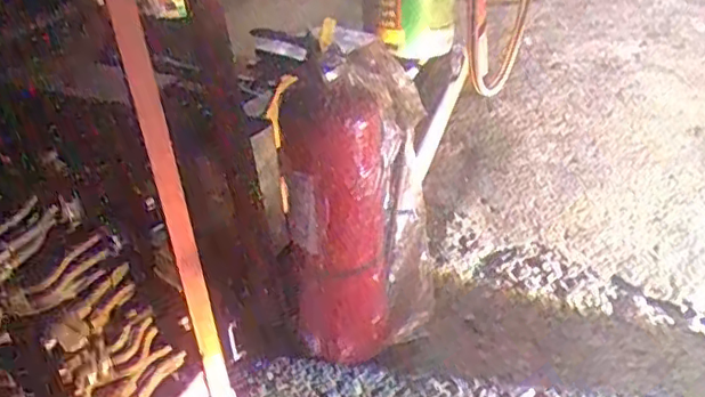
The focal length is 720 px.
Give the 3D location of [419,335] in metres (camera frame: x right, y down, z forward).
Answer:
(0.110, 0.227, 1.182)

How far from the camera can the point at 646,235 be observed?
56.78 inches

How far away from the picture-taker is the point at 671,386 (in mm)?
1060

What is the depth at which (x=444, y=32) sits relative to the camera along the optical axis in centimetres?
237.7

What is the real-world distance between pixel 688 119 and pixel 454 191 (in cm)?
73.7

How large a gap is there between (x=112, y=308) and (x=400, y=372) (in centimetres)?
49.1

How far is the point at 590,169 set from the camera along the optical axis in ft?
5.54

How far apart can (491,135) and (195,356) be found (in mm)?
1173

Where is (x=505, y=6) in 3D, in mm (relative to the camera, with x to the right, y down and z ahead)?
(500, -627, 2332)

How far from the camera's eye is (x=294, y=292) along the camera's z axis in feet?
3.78

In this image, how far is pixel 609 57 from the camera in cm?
237.5

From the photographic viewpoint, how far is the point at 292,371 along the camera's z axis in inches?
45.07

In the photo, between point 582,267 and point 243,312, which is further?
point 582,267

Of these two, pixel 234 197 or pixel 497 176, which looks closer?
pixel 234 197

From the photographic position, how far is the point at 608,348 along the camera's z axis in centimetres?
116.3

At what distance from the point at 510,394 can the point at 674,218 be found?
0.64 metres

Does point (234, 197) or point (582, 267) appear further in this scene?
point (582, 267)

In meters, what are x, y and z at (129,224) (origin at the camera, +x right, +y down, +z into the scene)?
(-0.252, 0.029, 0.808)

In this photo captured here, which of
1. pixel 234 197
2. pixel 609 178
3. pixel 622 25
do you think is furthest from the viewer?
pixel 622 25

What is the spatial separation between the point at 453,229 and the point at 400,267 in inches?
13.24

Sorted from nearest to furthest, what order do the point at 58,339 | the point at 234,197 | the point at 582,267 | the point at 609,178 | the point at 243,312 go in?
the point at 58,339, the point at 234,197, the point at 243,312, the point at 582,267, the point at 609,178

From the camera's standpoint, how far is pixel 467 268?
1357 mm

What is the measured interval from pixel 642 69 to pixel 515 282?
128.3 centimetres
